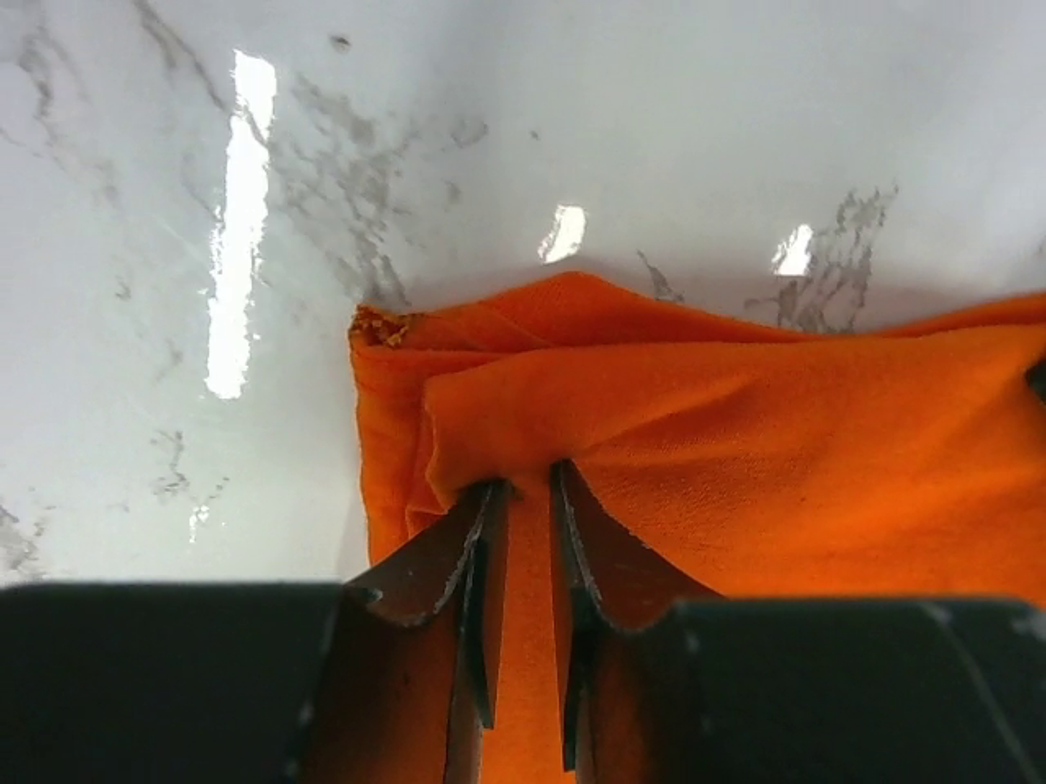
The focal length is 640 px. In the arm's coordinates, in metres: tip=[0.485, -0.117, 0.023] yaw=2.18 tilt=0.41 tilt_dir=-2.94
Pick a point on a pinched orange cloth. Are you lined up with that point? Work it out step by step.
Pinched orange cloth: at (790, 464)
Going straight down, the gripper lands at: (525, 474)
Error right in the picture ≈ 0.062 m
Error up in the picture ≈ 0.001 m
Picture right, in the arm's axes = (cos(yaw), sin(yaw)) = (cos(2.18), sin(2.18)) = (-0.572, 0.820)
Picture up, in the arm's axes = (-sin(yaw), cos(yaw)) = (-0.820, -0.572)
Move = error right × picture right + error up × picture up = 0.062 × (-0.572, 0.820) + 0.001 × (-0.820, -0.572) = (-0.036, 0.050) m
Target = tip + move = (0.485, -0.117) + (-0.036, 0.050) = (0.449, -0.067) m
Distance to move = √((-0.036)² + 0.050²) = 0.062 m
Lined up (within 0.02 m)? 0.062 ≥ 0.02, so no
